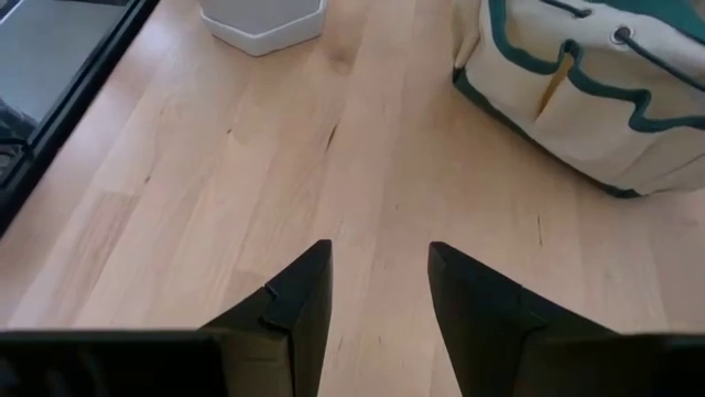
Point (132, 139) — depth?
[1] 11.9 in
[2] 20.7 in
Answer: 1
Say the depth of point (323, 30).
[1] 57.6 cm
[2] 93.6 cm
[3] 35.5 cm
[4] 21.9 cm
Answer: 3
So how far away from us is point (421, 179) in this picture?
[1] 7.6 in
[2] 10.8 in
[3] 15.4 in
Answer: 2
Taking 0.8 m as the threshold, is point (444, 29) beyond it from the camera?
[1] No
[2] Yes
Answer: 1
